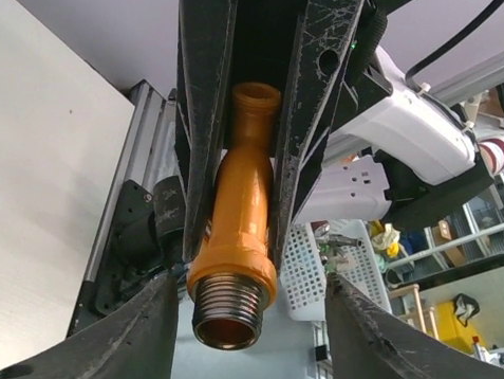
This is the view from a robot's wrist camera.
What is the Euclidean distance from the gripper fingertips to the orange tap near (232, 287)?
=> It's 0.8 in.
